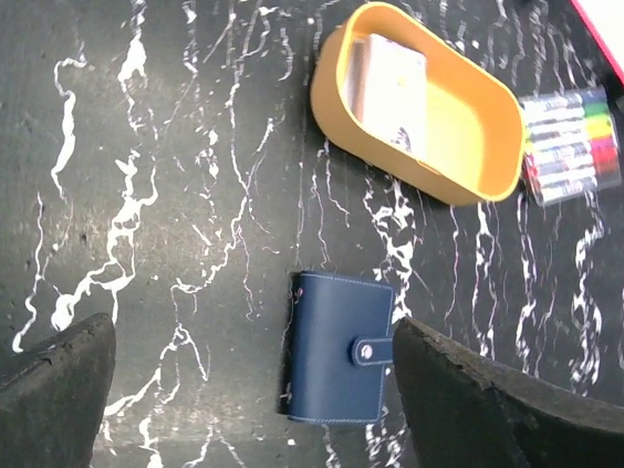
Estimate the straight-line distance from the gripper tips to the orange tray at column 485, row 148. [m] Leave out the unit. 0.361
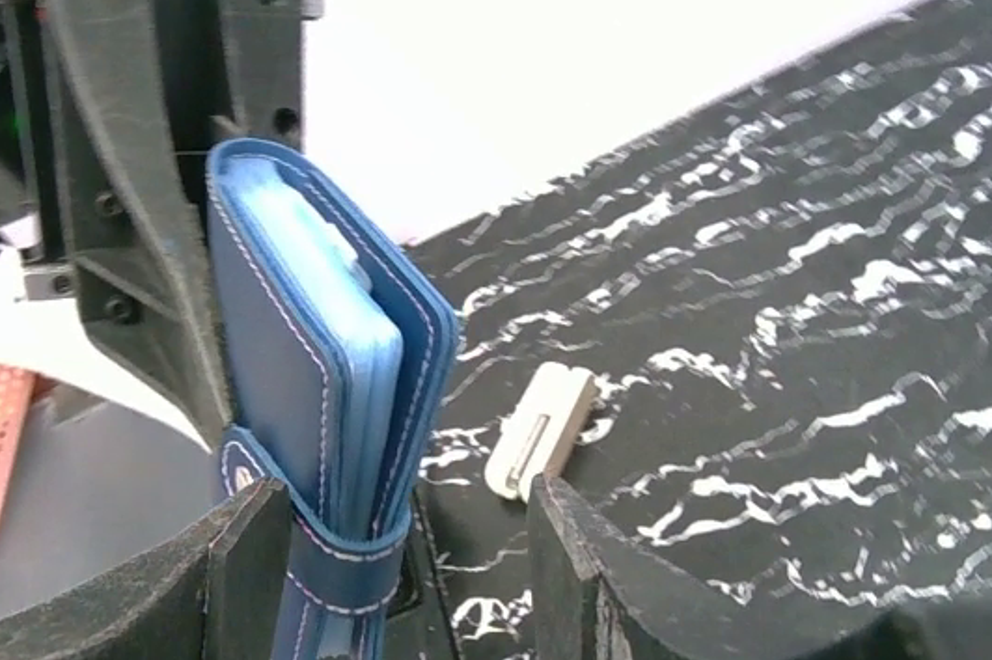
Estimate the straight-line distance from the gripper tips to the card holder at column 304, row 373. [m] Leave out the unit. 0.031
